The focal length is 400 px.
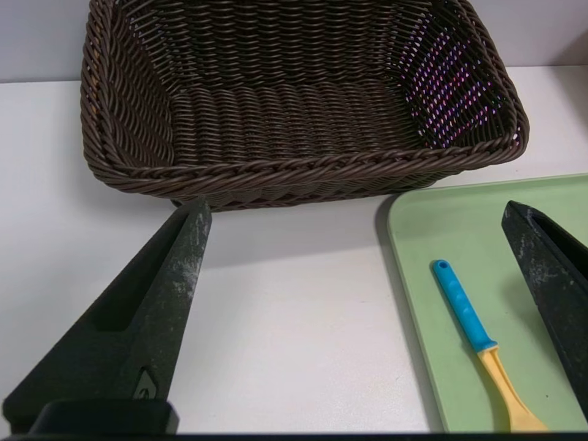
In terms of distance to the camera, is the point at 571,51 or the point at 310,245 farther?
the point at 571,51

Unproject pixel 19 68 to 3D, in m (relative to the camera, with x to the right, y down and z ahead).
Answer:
(-0.255, -0.142, 0.387)

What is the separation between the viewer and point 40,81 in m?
0.403

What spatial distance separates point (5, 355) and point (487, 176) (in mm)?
421

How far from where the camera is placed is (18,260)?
313mm

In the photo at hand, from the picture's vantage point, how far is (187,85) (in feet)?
1.277

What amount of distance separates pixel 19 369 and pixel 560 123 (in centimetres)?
54.4

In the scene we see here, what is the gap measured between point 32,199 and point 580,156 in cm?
52.6

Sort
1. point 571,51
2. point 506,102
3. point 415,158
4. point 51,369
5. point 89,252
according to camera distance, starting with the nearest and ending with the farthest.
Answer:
point 51,369 → point 415,158 → point 506,102 → point 89,252 → point 571,51

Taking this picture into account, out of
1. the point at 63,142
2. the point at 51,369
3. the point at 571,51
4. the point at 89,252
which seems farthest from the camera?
the point at 571,51

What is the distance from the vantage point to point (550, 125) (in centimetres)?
41.6

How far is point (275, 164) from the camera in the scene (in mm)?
245

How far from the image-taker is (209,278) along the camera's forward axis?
0.312 m

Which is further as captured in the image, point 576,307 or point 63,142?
point 63,142

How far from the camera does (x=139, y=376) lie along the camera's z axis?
74 millimetres

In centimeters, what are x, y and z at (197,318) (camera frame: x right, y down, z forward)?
(-7.0, 7.2, 29.7)

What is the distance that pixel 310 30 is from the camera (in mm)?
363

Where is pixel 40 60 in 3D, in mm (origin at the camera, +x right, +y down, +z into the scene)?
(-234, -148, 383)

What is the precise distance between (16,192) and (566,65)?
1.994 feet

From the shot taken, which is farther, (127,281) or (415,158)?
(415,158)

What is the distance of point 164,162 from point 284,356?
180mm

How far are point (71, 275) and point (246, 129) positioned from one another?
0.187 m

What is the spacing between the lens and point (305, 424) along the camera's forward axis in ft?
0.871
